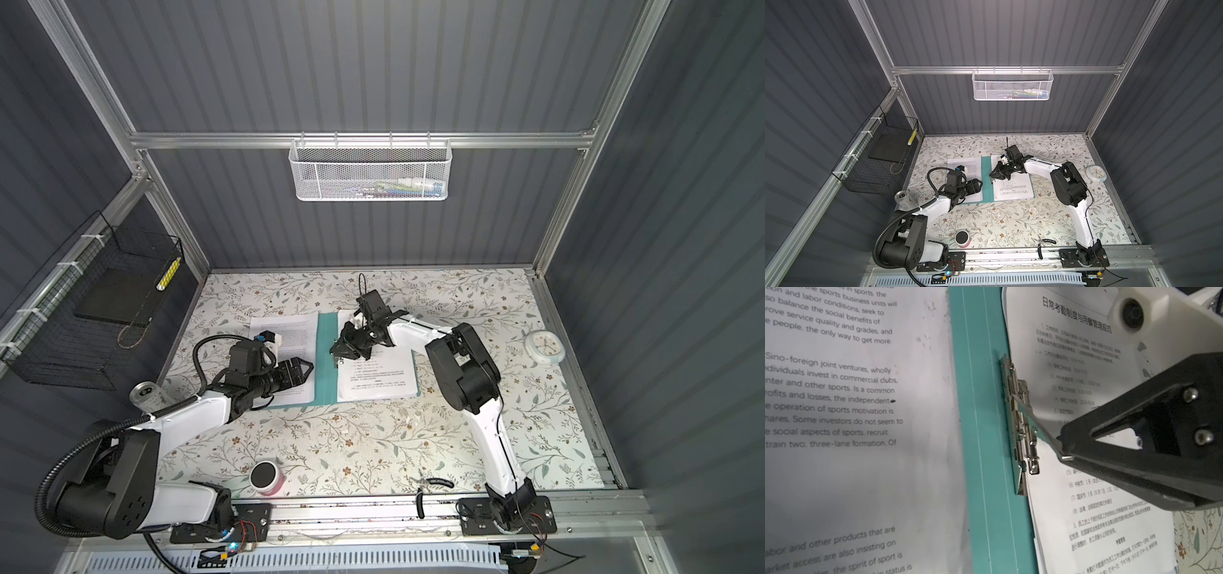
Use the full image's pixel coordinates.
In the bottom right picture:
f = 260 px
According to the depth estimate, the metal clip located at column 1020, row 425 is 19.9 cm from the camera.
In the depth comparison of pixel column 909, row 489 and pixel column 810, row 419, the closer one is pixel column 810, row 419.
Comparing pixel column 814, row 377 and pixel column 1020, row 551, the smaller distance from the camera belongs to pixel column 814, row 377.
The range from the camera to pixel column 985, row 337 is 20.0 cm.
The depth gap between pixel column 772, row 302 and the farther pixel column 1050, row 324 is 13.5 cm.
